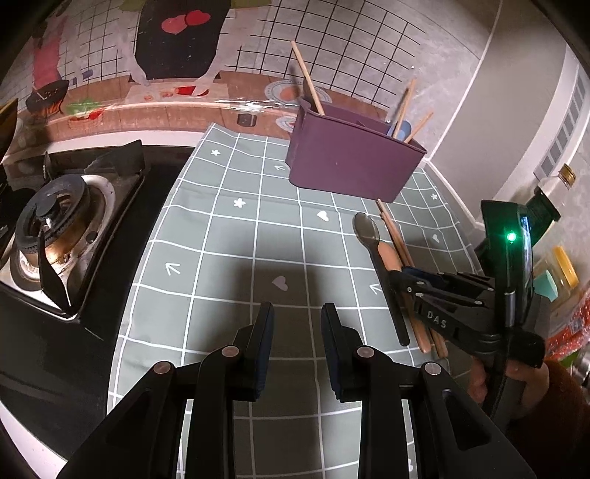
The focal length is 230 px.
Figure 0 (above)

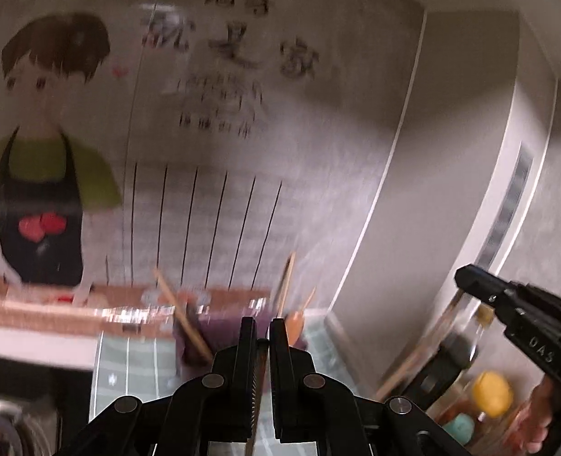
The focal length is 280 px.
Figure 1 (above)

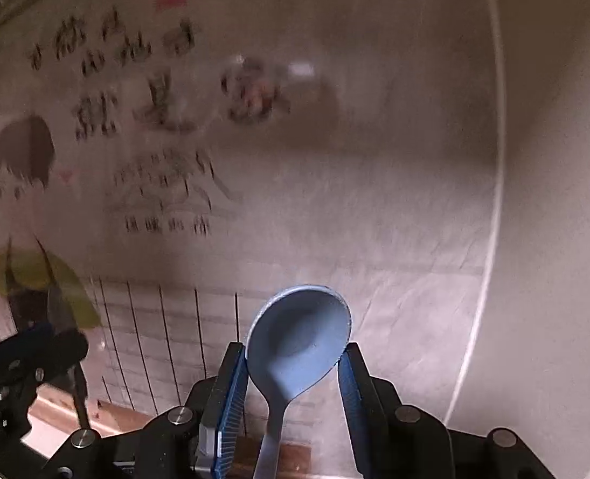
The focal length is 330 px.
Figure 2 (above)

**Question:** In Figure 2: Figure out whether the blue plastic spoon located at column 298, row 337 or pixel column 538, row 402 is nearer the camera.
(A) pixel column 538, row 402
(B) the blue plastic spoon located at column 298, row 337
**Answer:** B

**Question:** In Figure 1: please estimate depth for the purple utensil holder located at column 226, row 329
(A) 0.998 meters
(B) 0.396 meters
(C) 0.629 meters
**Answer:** B

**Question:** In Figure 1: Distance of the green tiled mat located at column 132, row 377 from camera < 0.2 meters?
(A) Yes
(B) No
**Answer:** B

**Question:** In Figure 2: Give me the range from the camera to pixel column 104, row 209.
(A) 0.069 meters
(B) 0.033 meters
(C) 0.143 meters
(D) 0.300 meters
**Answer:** D

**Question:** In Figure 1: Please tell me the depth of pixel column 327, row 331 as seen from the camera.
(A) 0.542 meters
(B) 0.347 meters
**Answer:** A

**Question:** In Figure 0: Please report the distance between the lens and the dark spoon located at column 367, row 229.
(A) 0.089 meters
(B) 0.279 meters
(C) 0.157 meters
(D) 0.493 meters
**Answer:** B

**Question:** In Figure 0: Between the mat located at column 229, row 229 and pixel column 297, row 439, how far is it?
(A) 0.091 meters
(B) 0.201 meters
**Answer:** B

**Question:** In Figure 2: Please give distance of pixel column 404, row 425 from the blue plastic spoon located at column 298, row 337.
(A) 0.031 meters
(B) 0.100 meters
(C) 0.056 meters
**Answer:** C

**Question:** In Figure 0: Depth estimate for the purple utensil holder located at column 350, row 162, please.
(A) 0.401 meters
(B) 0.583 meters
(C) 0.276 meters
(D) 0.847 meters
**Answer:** C

